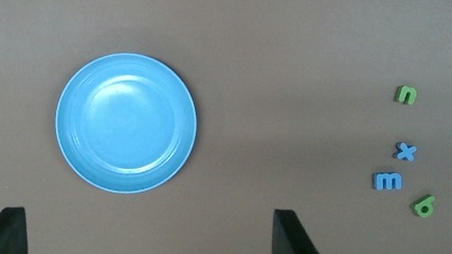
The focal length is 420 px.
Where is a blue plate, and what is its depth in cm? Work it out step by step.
Position in the image: (125, 118)
Edge pixels: (56, 123), (196, 123)
Size in pixels = 196 - 56 = 140 px
Real size ≈ 19.9 cm
Distance = focal length · real size / size in pixels = 420 · 19.9 / 140 = 59.7 cm
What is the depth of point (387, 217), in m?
0.616
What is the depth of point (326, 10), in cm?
60.6
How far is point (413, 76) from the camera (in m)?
0.608
